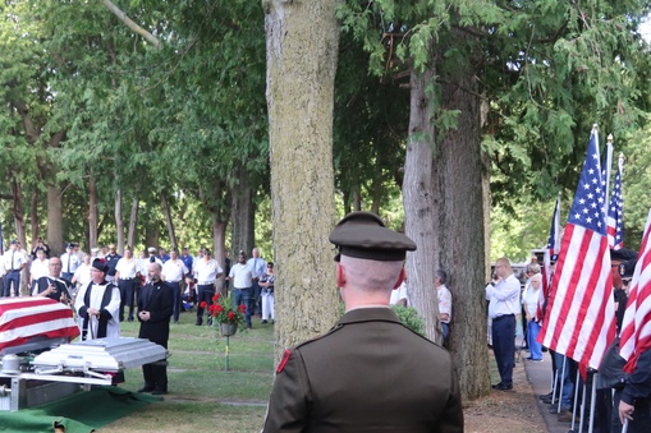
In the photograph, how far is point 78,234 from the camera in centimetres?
6672

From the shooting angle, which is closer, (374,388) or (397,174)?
(374,388)

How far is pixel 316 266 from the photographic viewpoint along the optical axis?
11802 millimetres

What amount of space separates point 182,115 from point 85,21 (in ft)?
11.7

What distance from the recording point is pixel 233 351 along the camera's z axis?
78.2 ft

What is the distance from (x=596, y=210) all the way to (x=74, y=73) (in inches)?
1016

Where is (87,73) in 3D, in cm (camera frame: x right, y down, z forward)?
(-577, -347, 2773)

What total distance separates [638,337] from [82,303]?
1107 centimetres

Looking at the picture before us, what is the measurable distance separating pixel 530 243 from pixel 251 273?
38926 millimetres

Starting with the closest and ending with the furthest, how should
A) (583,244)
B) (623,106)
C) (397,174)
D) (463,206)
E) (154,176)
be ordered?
(583,244) → (623,106) → (463,206) → (397,174) → (154,176)

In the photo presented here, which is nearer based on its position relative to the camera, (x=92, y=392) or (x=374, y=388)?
(x=374, y=388)

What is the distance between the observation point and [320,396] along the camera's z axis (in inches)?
146

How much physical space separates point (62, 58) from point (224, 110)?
19.7m

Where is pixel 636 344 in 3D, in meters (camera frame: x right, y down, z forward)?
(2.40, 0.99, 8.89)

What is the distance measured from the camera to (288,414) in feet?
12.2

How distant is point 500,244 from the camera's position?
7501 cm

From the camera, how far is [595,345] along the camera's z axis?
10.5m

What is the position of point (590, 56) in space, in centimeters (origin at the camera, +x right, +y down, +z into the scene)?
(304, -183, 1343)

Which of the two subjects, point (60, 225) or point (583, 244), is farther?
point (60, 225)

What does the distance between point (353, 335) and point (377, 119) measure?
14969mm

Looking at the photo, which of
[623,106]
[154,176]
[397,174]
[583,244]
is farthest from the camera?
[154,176]

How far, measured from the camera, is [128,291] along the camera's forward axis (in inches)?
1265

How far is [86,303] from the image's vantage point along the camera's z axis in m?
17.8
